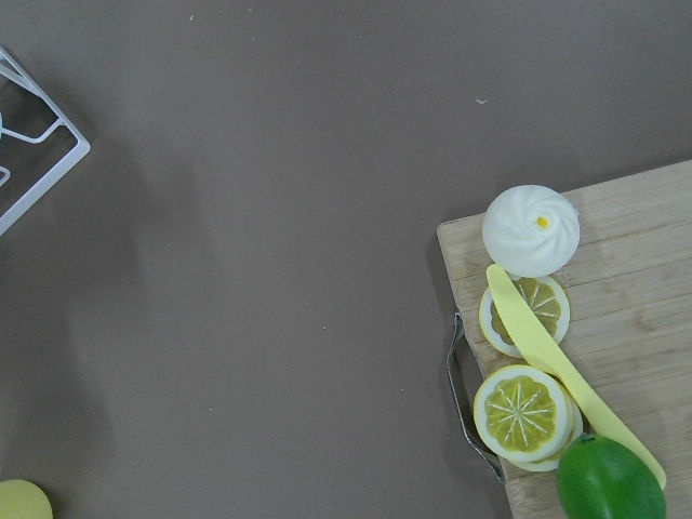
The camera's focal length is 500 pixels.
How far is the surface at column 355, row 442 away from the surface at column 466, row 202? Reply in plain English. Best guess: 18.9 cm.
Measure the straight-line distance from the surface at column 257, row 351 to the surface at column 202, row 475. Reply in plain English. It's about 9.7 cm.
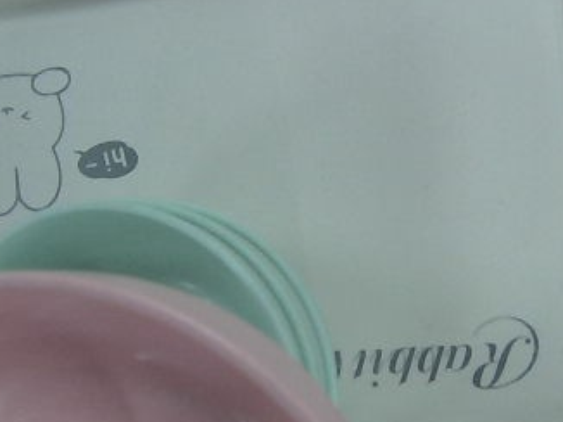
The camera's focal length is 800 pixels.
How far is the surface at column 73, row 40 away from the surface at column 166, row 90? Reply in plain English. Best guess: 5.0 cm.
Measure the straight-line distance from the surface at column 543, row 326 to the surface at column 403, row 286. Reply in plain English. It's about 5.6 cm.
